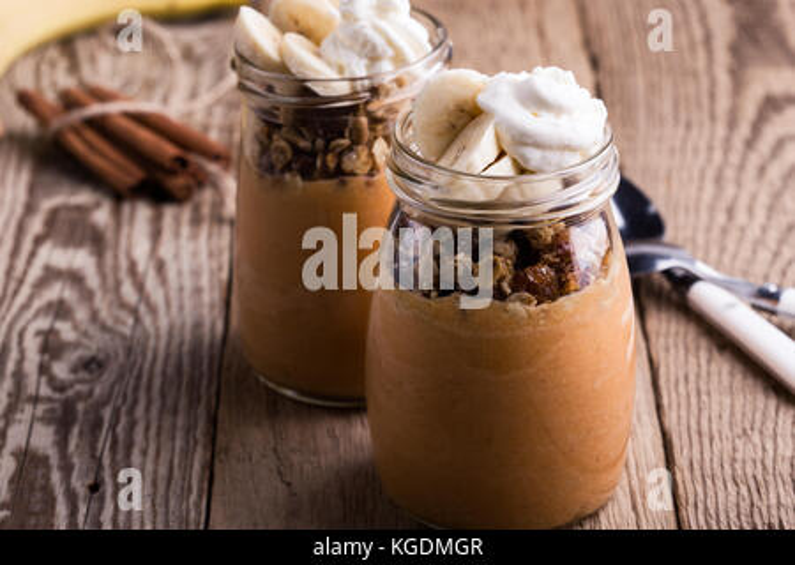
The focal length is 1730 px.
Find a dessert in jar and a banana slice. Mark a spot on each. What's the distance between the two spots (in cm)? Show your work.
Dessert in jar: pixel (518, 315), depth ≈ 44.9 cm
Banana slice: pixel (446, 110), depth ≈ 45.1 cm
Gap in the image plane ≈ 5.6 cm
Depth gap = 45.1 − 44.9 = 0.2 cm
Straight-line distance = √(gap in the image plane² + depth gap²) = √(5.6² + 0.2²) = 5.6 cm
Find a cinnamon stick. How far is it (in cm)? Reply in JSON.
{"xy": [170, 128], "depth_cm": 69.0}
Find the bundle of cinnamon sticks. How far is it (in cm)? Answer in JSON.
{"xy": [129, 143], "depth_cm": 68.4}
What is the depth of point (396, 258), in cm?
46.7
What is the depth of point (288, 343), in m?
0.531
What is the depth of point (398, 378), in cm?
47.4
